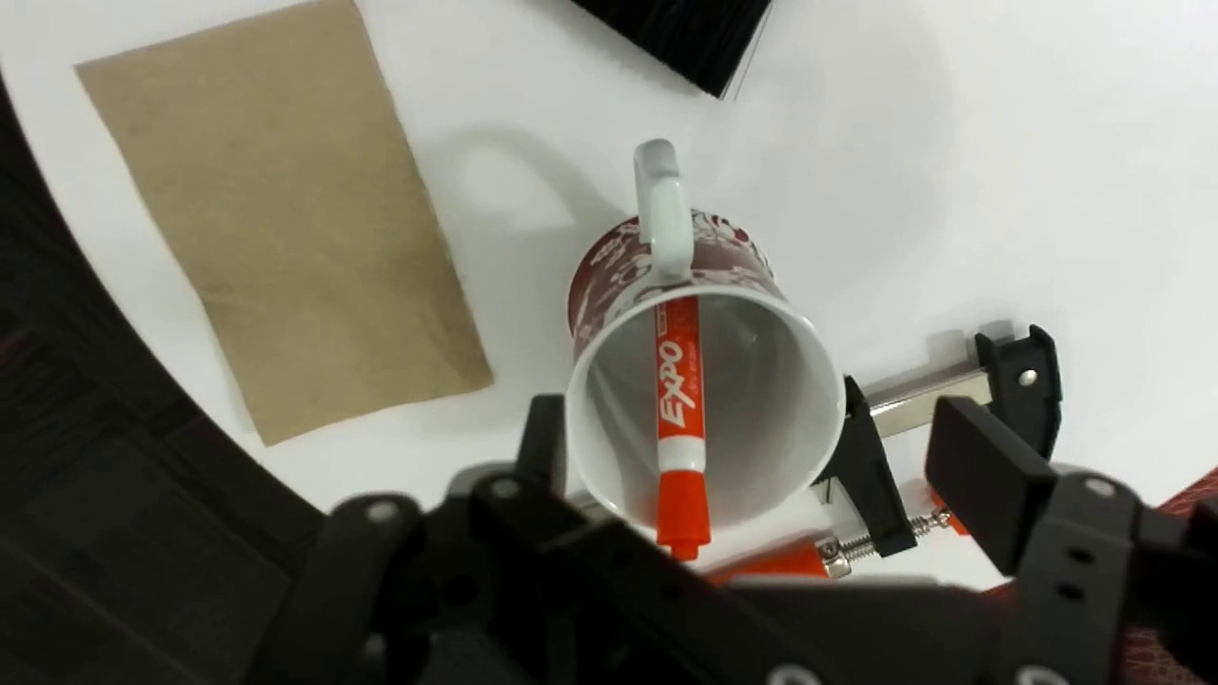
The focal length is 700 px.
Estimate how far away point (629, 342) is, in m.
0.306
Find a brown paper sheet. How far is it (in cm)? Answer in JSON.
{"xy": [247, 107], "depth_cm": 26.2}
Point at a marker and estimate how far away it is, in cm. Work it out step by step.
Position in the image: (682, 521)
Endpoints: (657, 428), (704, 428)
Size in the image = 704 - 657 = 47 px
True size: about 1.6 cm
Distance from the camera = focal length * true size / size in the image = 700 * 1.6 / 47 = 23.8 cm
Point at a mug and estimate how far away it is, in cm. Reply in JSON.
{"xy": [674, 253], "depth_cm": 20.8}
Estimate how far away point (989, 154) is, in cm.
28.4
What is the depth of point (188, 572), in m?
1.331
